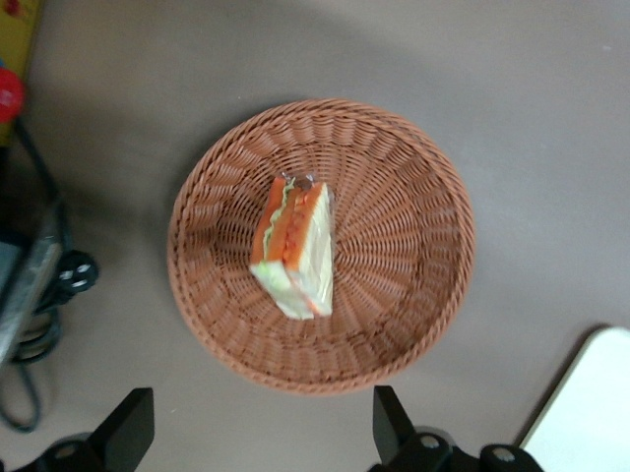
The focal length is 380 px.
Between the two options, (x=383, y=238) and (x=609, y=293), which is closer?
(x=383, y=238)

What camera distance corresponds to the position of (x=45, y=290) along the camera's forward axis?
1.203ft

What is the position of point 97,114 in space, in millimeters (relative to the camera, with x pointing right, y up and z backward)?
(-208, 120, -359)

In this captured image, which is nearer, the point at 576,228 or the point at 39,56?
the point at 39,56

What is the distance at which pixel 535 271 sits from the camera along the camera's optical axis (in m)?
0.449

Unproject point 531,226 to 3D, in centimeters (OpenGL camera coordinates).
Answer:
(24.4, 1.6, -43.4)

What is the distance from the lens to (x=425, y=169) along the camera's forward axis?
35.8 cm

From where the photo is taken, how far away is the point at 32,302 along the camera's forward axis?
32.4cm

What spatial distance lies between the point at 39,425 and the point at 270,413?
0.854ft

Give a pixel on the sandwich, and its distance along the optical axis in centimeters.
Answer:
[293, 249], 28.6 centimeters

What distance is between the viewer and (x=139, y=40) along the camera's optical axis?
0.347 m

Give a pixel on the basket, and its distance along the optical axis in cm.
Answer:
(423, 197), 38.7 cm

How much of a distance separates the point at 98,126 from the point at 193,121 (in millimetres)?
89

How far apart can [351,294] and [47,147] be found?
333 mm

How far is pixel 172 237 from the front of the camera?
0.346 metres

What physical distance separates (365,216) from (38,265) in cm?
29.3

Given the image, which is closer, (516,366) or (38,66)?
(38,66)

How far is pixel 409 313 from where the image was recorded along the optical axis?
1.357 feet

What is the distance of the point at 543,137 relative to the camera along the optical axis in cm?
40.9
